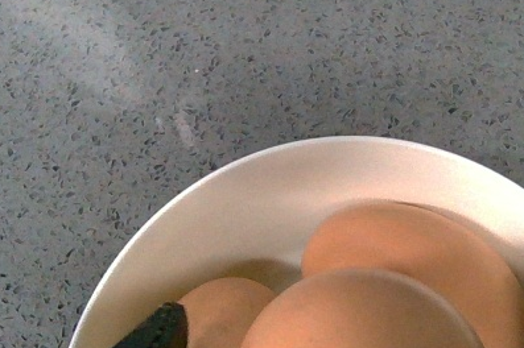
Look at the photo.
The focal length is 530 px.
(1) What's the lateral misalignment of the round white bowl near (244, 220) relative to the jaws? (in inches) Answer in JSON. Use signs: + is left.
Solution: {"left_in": 1.0}
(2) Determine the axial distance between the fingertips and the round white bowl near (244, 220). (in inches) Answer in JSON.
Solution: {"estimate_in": 1.2}
